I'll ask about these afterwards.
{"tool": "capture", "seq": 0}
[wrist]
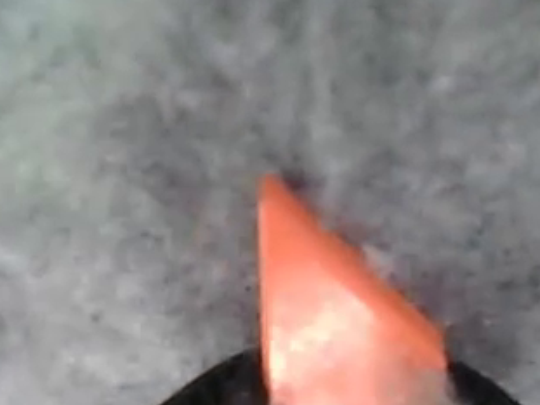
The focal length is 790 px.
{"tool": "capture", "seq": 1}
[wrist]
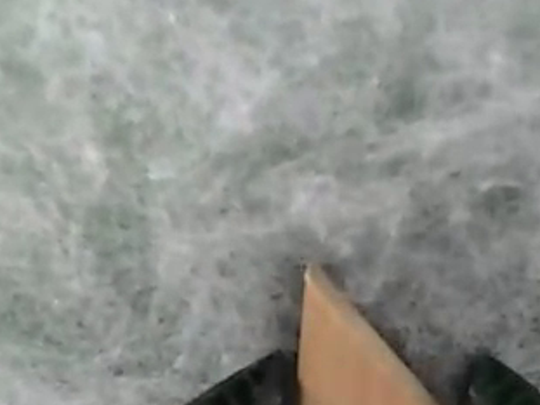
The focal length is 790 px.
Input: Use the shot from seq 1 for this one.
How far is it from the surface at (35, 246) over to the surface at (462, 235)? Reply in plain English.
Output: Around 2.4 inches.
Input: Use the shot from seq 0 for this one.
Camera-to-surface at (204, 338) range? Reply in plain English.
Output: Maybe 4.6 inches.
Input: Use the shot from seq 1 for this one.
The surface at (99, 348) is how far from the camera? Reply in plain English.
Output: It's 4.7 inches away.
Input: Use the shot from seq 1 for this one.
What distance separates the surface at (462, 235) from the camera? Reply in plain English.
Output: That's 4.3 inches.
